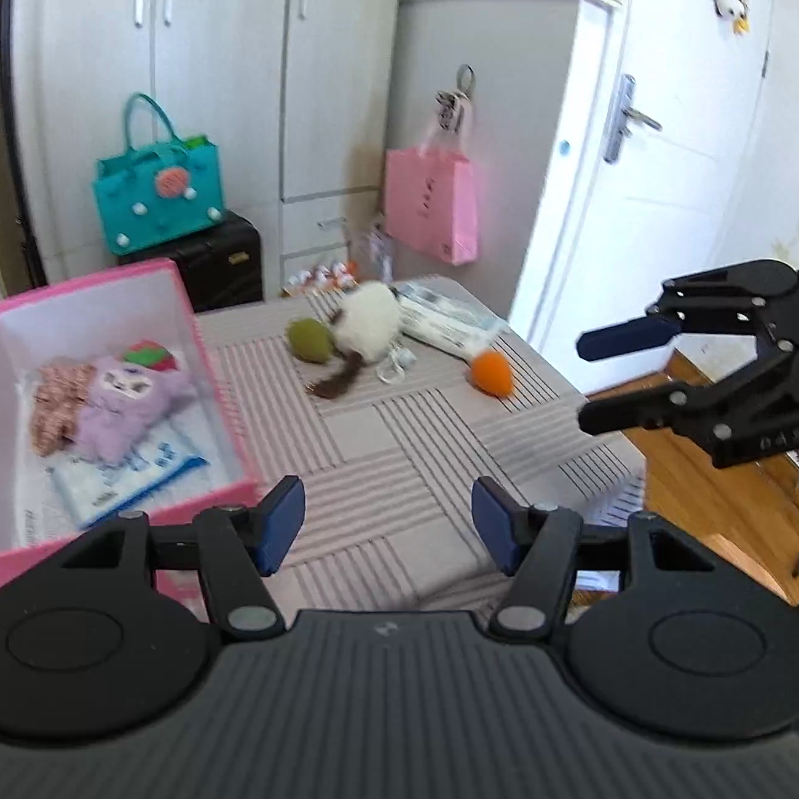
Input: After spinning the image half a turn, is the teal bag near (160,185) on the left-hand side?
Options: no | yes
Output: no
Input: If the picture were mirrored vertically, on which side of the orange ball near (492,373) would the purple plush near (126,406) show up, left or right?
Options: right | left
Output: left
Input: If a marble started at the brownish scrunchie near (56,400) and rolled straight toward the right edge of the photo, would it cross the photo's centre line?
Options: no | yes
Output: yes
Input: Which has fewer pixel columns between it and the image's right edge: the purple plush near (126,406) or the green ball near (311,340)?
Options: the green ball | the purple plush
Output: the green ball
